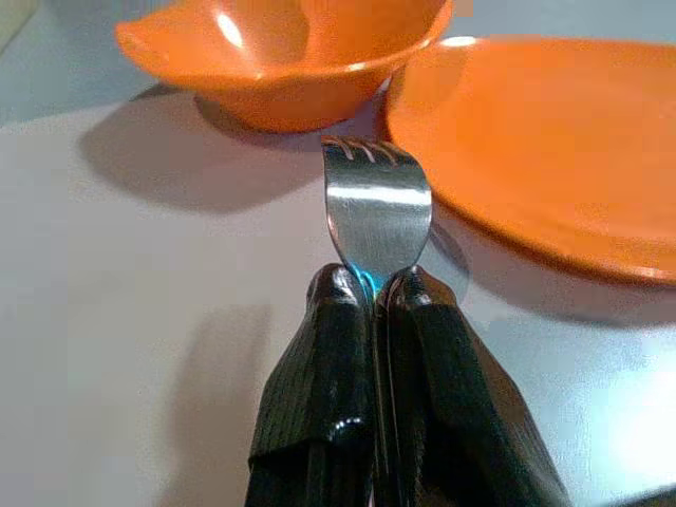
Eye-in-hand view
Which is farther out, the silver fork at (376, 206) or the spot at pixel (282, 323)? The spot at pixel (282, 323).
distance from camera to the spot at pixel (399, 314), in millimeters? ~81 millimeters.
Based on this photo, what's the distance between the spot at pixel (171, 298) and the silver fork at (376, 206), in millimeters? ~101 millimeters.
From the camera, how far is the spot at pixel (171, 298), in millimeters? ~171 millimeters.
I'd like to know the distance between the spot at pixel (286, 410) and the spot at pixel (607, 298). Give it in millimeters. ~139 millimeters.
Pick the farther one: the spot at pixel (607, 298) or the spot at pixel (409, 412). The spot at pixel (607, 298).
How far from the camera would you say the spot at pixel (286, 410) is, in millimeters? ~62 millimeters.
